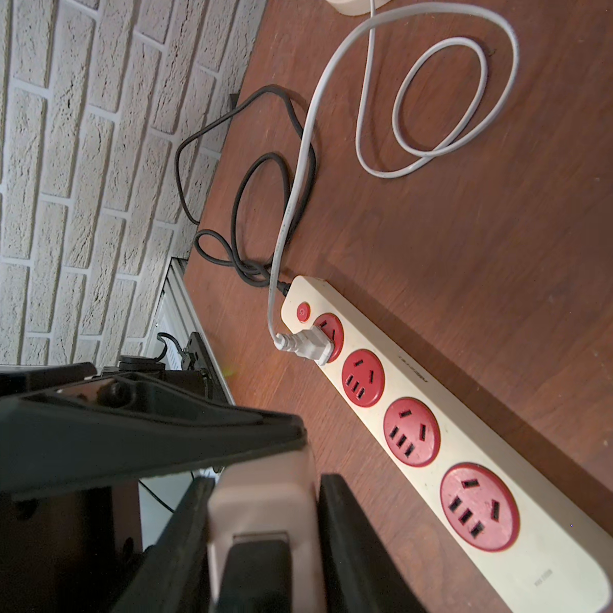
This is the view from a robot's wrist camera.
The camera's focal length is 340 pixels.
If a pointer moved straight across the picture from left to right, would it pass the white plug seen at <310, 344> before the power strip seen at <406, 367>? yes
Working up from the photo's lower edge, would the white plug seen at <310, 344> be met later than the cream adapter seen at <254, 530>? yes
Scanning the photo from the right edge inward, does the white plug seen at <310, 344> show up later than the power strip seen at <406, 367>? yes
With pixel rows counted downward from the top edge, which has the larger row number, the cream adapter seen at <254, 530> or the white plug seen at <310, 344>? the cream adapter
